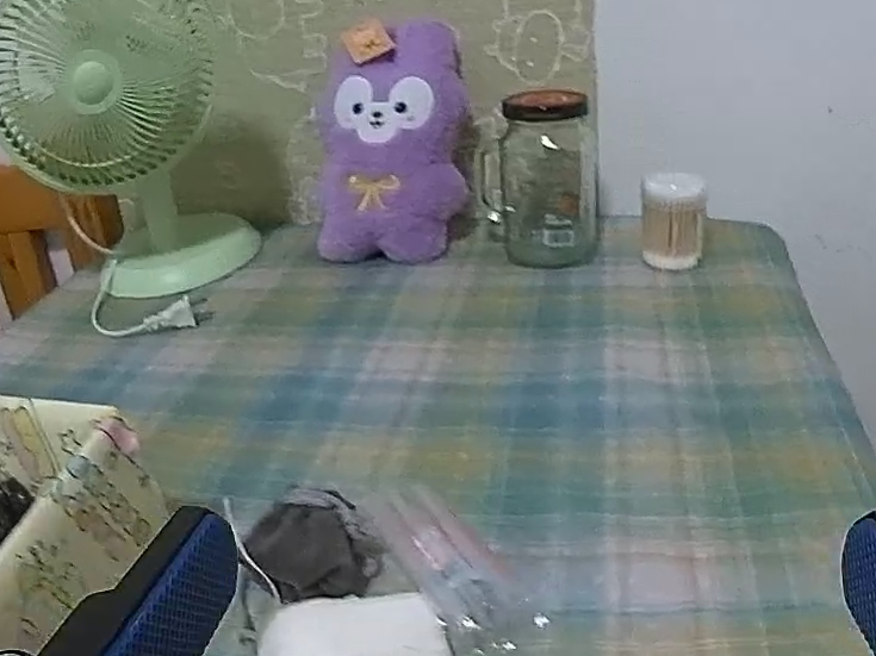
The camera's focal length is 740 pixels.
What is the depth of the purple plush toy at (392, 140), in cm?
66.8
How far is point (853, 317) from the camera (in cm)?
75.3
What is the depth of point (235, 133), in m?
0.723
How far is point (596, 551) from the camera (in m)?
0.335
